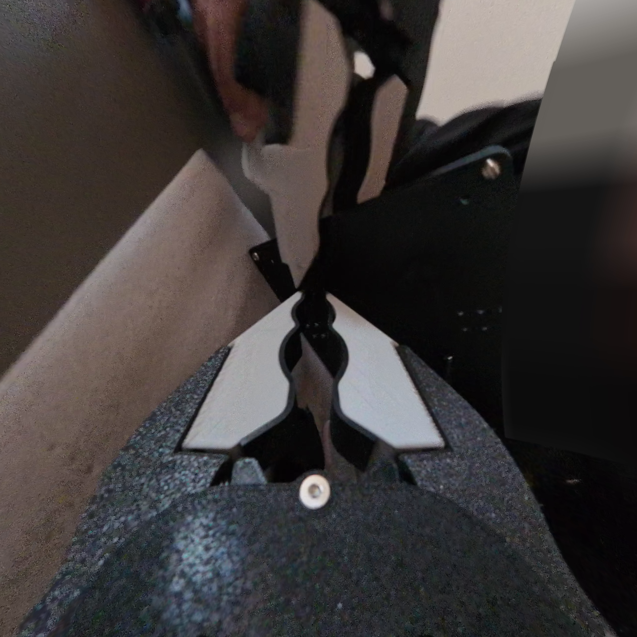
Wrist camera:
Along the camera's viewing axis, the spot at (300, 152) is 104 millimeters out.
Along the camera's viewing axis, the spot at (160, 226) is 115 millimeters out.
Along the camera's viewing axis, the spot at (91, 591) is 40 millimeters out.
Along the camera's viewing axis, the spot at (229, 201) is 156 millimeters out.
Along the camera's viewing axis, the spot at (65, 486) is 76 millimeters out.
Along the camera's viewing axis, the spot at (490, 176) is 88 millimeters out.
